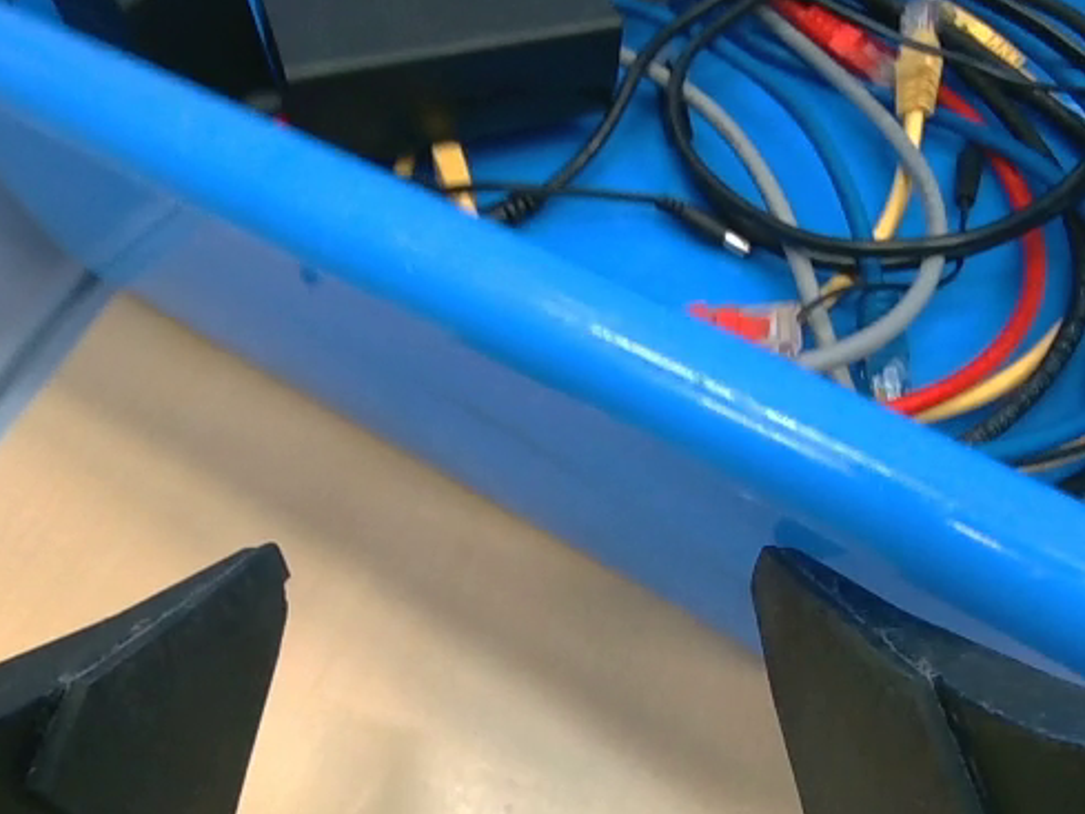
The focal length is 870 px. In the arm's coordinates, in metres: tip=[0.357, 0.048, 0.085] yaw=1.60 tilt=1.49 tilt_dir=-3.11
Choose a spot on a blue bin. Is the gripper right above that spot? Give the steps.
Blue bin: at (726, 395)
Where the gripper would land: (533, 698)
Gap right in the picture: about 0.028 m
Gap up in the picture: about -0.002 m
Picture right, in the arm's axes = (cos(yaw), sin(yaw)) = (cos(1.60), sin(1.60)) = (-0.029, 1.000)
Picture up, in the arm's axes = (-sin(yaw), cos(yaw)) = (-1.000, -0.029)
Move = gap right * picture right + gap up * picture up = 0.028 * (-0.029, 1.000) + (-0.002) * (-1.000, -0.029) = (0.001, 0.028) m
New position = tip + move = (0.357, 0.048) + (0.001, 0.028) = (0.358, 0.076) m
Distance to move = sqrt(0.001^2 + 0.028^2) = 0.028 m
Lined up (within 0.02 m)? 0.028 >= 0.02, so no
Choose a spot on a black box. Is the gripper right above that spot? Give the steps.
Black box: at (438, 27)
Where the gripper would land: (533, 698)
Gap right in the picture: about -0.028 m
Gap up in the picture: about 0.179 m
Picture right, in the arm's axes = (cos(yaw), sin(yaw)) = (cos(1.60), sin(1.60)) = (-0.029, 1.000)
Picture up, in the arm's axes = (-sin(yaw), cos(yaw)) = (-1.000, -0.029)
Move = gap right * picture right + gap up * picture up = -0.028 * (-0.029, 1.000) + 0.179 * (-1.000, -0.029) = (-0.178, -0.033) m
New position = tip + move = (0.357, 0.048) + (-0.178, -0.033) = (0.179, 0.015) m
Distance to move = sqrt((-0.178)^2 + (-0.033)^2) = 0.181 m
Lined up (within 0.02 m)? 0.181 >= 0.02, so no
